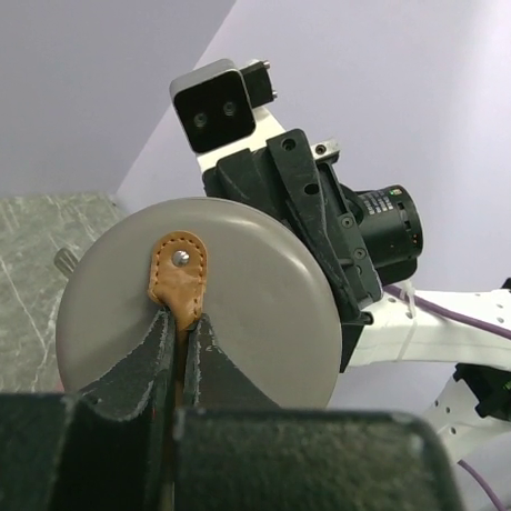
The photo places the brown strap at pixel <178, 269> at a depth of 6 inches.
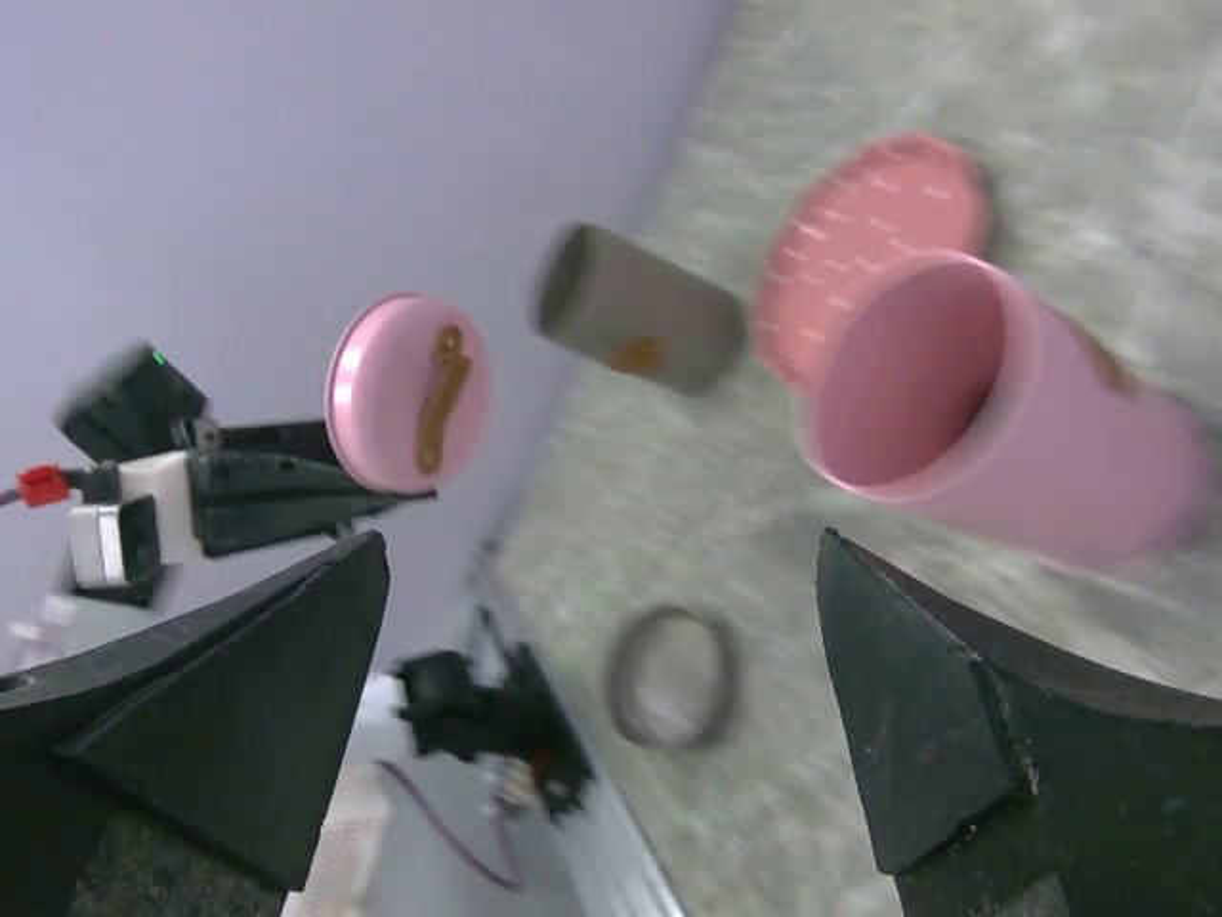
The photo places the grey container at pixel <621, 306> at a depth of 23 inches.
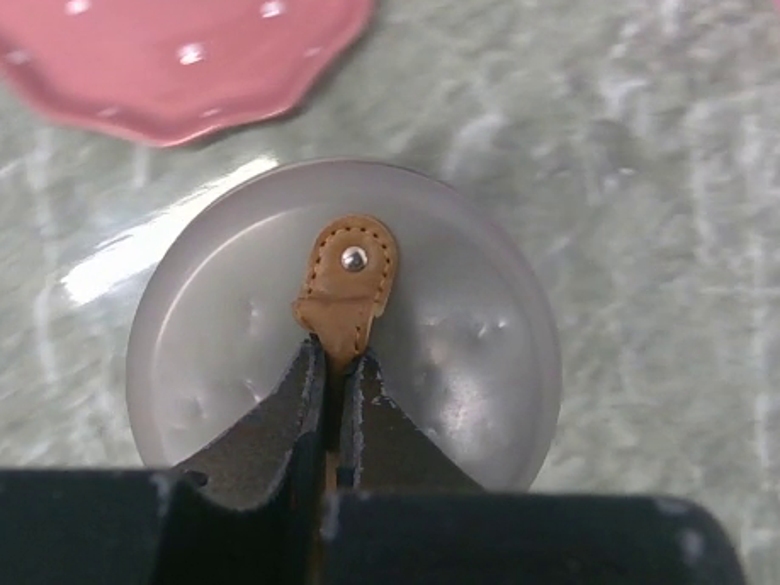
The photo places the pink dotted plate at pixel <157, 4> at a depth of 11 inches.
